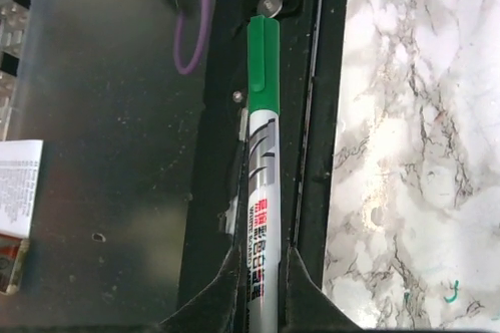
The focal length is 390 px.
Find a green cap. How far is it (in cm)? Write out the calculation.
Position in the image: (264, 31)
Edge pixels: (248, 64), (279, 64)
Size in pixels = 279 - 248 = 31 px
Real size ≈ 1.1 cm
Depth = focal length · real size / size in pixels = 390 · 1.1 / 31 = 13.8 cm
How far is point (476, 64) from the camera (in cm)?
32.1
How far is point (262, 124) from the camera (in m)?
0.130
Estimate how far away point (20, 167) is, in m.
0.571
